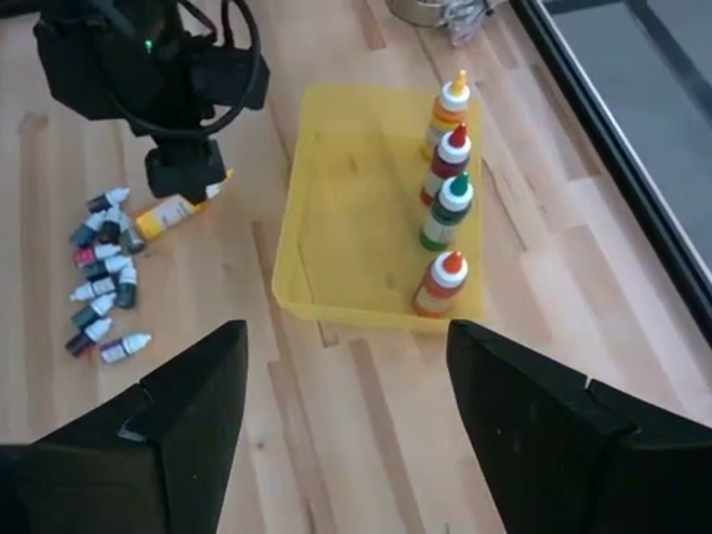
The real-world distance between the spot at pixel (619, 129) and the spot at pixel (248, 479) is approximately 21.6 inches.
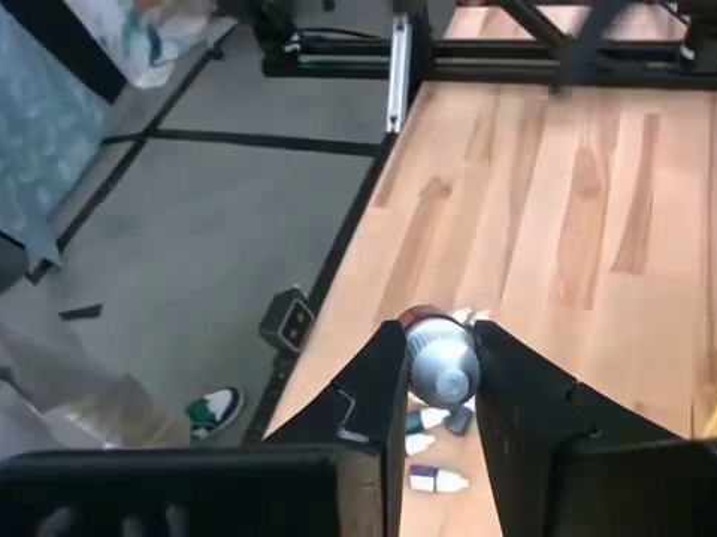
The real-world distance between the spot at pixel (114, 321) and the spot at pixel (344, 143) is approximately 41.8 inches.
